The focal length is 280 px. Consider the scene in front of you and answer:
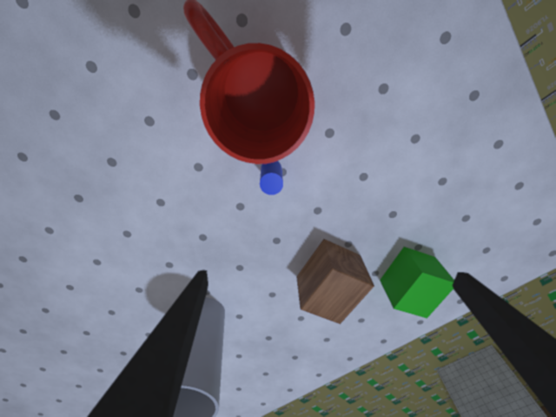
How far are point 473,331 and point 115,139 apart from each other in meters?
1.62

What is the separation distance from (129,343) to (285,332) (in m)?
0.21

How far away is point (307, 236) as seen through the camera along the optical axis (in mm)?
309

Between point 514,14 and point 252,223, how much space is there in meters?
0.94

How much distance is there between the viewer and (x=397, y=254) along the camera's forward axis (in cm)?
32.3

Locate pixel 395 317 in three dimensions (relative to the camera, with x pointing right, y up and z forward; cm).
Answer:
(15.5, -14.3, 37.2)

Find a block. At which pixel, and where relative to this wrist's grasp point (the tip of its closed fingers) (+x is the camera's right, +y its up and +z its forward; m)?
(333, 282), offset (0.033, -0.046, 0.170)

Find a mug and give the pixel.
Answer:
[251, 95]

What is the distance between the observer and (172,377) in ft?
0.21

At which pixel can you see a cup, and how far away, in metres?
[204, 366], 0.268 metres

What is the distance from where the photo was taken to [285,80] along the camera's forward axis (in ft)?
0.76

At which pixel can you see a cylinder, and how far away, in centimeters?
(271, 178), 23.6 centimeters

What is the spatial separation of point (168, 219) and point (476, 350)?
5.509 ft

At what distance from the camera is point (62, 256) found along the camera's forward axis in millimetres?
314

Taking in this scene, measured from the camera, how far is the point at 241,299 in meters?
0.35

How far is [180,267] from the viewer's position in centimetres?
32.5

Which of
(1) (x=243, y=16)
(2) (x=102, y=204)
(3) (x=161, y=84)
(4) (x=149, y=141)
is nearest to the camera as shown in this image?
(1) (x=243, y=16)

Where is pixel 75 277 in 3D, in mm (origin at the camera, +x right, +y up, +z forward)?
(-236, -80, 328)

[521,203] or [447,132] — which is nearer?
[447,132]

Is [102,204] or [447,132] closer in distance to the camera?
[447,132]

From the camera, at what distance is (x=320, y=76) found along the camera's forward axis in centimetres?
23.4
